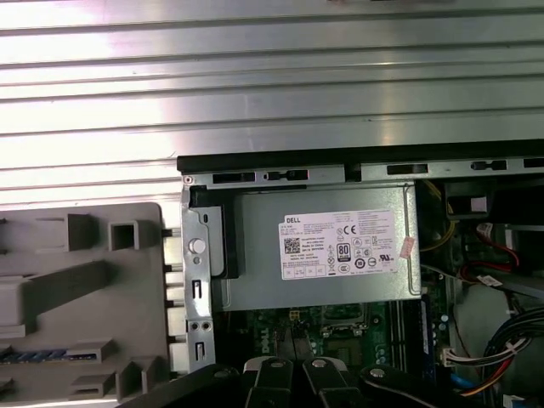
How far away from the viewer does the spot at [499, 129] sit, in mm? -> 390 mm.
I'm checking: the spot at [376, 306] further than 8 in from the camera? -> Yes.
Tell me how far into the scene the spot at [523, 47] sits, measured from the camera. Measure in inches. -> 16 in.
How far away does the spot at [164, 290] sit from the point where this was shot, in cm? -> 37 cm.
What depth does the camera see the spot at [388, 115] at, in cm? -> 39 cm.
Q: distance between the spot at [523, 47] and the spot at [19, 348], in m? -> 0.67 m.
